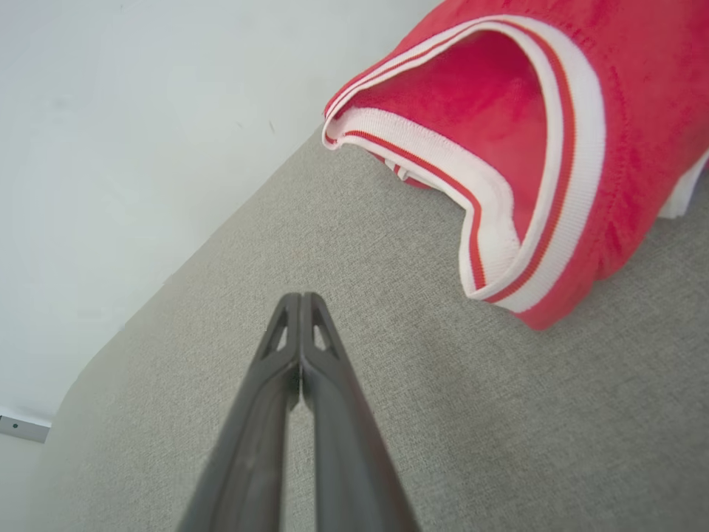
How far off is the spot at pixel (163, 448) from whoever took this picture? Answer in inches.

Roughly 10.2 inches.

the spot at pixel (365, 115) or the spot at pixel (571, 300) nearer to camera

The spot at pixel (571, 300).

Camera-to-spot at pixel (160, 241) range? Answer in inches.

Roughly 24.8 inches.

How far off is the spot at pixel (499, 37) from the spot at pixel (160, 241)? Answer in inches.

Roughly 25.1 inches.

